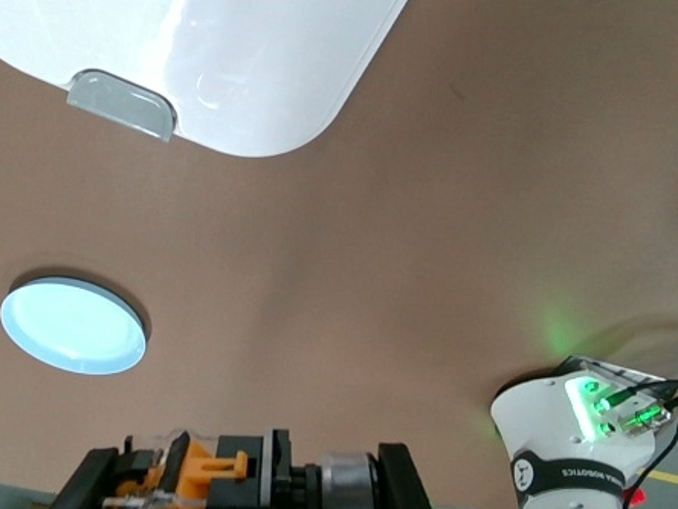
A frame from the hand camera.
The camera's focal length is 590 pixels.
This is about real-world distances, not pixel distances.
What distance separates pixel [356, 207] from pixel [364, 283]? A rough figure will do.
11 cm
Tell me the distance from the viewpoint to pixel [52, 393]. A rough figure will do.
87 cm
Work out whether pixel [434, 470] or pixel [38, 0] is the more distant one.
pixel [434, 470]
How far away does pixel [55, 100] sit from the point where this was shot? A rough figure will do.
51 cm
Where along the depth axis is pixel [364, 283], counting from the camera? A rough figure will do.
68 cm
